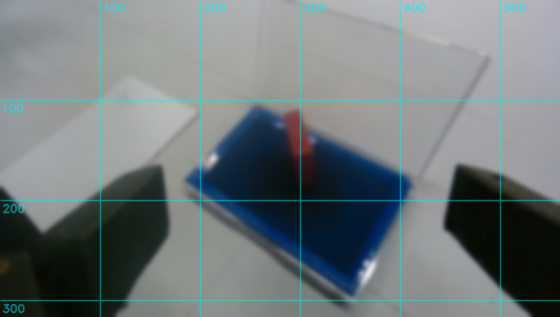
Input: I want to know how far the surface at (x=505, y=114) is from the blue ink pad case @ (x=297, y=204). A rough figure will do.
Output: 0.18 m
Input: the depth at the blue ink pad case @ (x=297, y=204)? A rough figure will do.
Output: 0.19 m
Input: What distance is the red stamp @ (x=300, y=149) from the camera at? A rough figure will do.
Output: 0.16 m
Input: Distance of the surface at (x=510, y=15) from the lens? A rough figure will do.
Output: 0.29 m
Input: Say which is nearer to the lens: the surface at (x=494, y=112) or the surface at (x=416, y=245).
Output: the surface at (x=416, y=245)
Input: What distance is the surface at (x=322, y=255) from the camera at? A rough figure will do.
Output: 0.17 m
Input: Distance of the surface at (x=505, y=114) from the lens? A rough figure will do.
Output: 0.22 m
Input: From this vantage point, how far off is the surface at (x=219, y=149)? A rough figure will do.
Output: 0.21 m
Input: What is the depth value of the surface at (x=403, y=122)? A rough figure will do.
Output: 0.19 m
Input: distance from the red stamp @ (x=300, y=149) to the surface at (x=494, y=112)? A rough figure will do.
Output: 0.18 m
